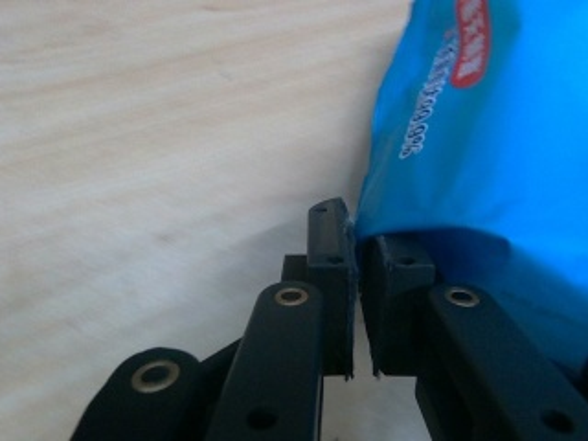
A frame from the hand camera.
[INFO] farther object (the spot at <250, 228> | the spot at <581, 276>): the spot at <250, 228>
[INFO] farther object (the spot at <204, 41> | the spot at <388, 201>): the spot at <204, 41>
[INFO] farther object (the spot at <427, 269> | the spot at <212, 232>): the spot at <212, 232>
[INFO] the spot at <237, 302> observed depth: 0.122 meters
